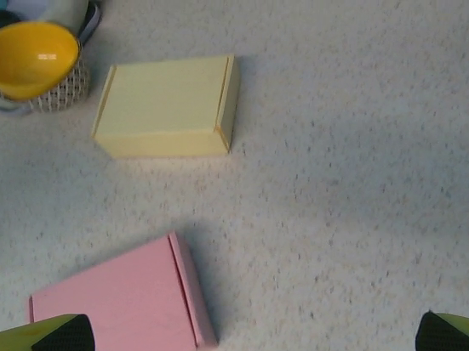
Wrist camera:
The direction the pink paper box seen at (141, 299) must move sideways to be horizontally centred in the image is right.
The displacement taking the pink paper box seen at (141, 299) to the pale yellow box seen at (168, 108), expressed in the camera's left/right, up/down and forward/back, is 0.4 cm to the right, 18.5 cm up and 7.5 cm forward.
